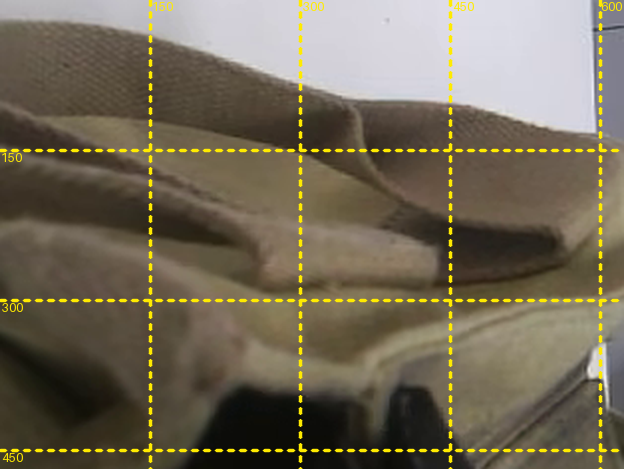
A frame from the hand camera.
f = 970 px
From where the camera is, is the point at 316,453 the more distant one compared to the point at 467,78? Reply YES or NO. NO
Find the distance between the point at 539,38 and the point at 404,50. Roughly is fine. 151 mm
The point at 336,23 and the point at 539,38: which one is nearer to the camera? The point at 336,23
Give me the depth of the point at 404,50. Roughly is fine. 459 mm
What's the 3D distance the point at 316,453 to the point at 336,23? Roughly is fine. 338 mm
